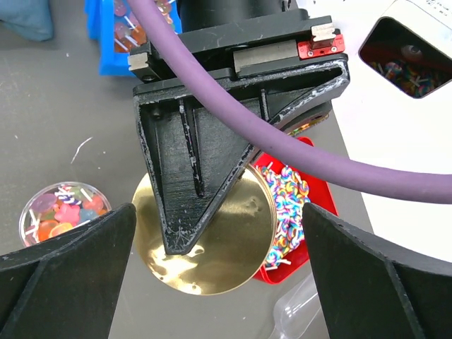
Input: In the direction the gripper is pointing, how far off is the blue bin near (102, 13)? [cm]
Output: approx. 23.2 centimetres
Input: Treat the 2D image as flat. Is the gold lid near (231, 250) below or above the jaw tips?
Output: below
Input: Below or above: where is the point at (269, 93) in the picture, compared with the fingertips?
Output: above
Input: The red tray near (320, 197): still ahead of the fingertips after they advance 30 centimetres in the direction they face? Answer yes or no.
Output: no
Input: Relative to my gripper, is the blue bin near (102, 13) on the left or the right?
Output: left
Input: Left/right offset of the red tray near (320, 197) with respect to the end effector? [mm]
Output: right: 176 millimetres
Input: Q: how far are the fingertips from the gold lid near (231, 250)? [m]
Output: approx. 0.023 metres
